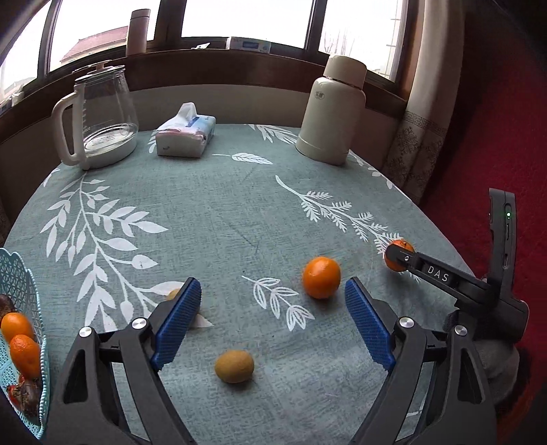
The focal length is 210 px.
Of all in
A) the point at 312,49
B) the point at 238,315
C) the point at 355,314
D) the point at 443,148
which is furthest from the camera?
the point at 443,148

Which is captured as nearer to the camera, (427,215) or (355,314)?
(355,314)

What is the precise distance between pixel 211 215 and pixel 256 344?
161mm

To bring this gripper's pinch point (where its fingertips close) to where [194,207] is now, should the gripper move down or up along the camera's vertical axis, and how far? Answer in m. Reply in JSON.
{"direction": "up", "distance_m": 0.056}

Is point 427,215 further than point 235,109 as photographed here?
Yes

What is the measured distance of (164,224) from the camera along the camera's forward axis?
227 millimetres

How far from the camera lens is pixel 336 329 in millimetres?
172

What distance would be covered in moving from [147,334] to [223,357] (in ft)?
0.25

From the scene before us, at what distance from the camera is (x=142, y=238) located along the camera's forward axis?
0.21 metres

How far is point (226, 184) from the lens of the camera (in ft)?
0.99

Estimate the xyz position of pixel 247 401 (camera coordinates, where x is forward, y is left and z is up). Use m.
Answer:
(0.113, 0.018, -0.129)

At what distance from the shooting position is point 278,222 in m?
0.27

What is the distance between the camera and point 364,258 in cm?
24.4

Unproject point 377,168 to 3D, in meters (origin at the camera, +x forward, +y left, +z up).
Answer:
(0.981, -0.557, 0.295)

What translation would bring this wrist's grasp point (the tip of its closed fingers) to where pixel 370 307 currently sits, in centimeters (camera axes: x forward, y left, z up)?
(-4.2, -4.8, -0.5)

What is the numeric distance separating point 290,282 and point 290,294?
0.51 inches

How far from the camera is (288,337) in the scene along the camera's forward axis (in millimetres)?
161

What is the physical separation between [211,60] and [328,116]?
0.39 m

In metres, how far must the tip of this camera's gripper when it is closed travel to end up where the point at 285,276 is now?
0.08

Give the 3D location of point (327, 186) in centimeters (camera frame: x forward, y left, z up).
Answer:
(35.4, -9.7, 6.6)

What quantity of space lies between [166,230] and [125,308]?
0.338 ft

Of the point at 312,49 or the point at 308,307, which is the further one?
the point at 312,49

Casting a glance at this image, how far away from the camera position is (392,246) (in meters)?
0.21

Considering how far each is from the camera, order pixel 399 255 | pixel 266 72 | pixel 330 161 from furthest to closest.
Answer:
pixel 266 72, pixel 330 161, pixel 399 255

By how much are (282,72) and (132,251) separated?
25.65 inches

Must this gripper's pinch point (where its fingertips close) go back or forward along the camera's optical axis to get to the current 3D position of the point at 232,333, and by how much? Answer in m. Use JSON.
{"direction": "forward", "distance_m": 0.026}

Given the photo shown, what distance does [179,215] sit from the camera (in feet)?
0.79
